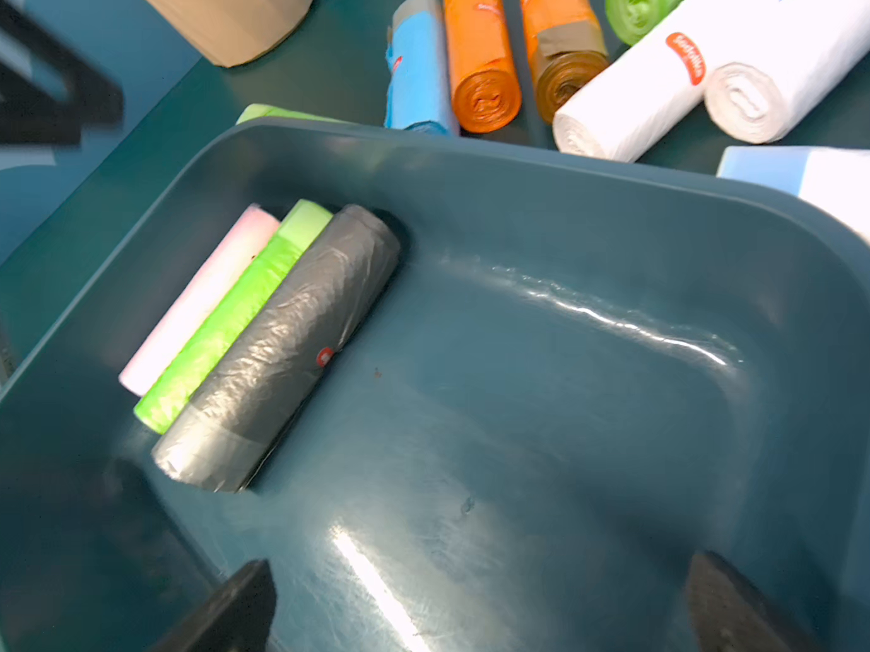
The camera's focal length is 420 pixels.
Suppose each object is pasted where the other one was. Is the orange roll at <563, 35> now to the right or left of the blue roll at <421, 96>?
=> Left.
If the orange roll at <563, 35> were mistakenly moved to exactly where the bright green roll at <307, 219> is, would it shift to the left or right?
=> Left.
